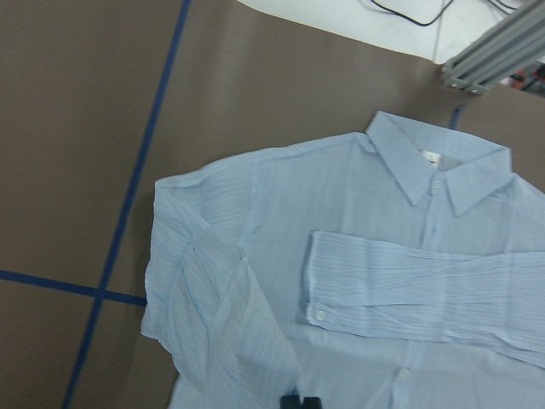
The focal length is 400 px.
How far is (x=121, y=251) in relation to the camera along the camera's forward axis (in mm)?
463

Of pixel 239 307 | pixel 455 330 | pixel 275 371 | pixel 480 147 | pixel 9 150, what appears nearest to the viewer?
pixel 275 371

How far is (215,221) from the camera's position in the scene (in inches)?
19.13

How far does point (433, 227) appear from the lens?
1.766ft

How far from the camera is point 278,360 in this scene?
202mm

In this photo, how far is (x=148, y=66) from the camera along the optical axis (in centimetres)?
49.6

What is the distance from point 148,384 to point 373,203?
1.158ft

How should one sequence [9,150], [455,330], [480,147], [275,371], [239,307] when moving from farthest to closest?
1. [480,147]
2. [455,330]
3. [9,150]
4. [239,307]
5. [275,371]

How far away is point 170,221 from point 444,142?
0.387 meters

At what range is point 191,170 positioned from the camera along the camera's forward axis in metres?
0.490

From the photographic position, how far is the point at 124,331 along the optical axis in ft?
1.488

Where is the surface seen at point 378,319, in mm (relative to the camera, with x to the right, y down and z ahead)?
(134, 143, 505)

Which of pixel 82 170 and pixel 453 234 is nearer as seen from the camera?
pixel 82 170

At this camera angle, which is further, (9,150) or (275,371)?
(9,150)

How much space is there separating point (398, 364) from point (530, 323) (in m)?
0.204

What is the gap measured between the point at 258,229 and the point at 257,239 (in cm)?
1.3

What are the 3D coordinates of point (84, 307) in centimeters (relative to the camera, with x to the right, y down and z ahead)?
(-21.4, 11.4, 45.0)

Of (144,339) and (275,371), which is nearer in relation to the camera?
(275,371)

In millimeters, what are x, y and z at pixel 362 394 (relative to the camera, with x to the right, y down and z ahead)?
(111, 233, 493)

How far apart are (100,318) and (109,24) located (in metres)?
0.358

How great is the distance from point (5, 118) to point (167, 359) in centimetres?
33.7

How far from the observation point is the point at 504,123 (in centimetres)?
57.7

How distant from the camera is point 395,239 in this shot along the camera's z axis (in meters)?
0.526
